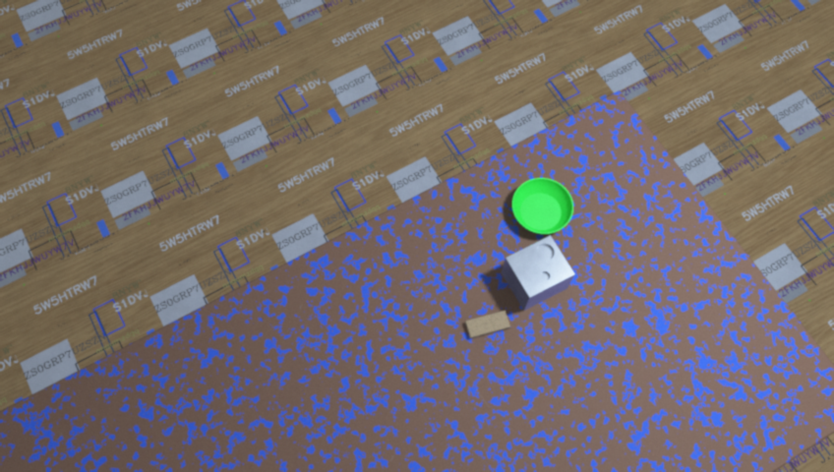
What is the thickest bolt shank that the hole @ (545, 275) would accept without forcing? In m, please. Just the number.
0.012
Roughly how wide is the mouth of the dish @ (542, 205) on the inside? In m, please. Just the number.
0.077
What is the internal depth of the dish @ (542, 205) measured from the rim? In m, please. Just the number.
0.020
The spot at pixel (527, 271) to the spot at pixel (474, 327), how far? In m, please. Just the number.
0.098
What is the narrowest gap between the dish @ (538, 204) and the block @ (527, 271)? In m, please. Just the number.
0.015
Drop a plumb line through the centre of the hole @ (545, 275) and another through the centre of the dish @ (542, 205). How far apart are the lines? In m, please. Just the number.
0.110
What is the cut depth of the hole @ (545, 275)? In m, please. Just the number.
0.004
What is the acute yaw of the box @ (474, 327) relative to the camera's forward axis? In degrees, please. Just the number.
75
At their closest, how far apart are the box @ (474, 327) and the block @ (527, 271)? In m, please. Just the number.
0.023
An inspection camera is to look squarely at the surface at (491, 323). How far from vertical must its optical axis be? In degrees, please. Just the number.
0
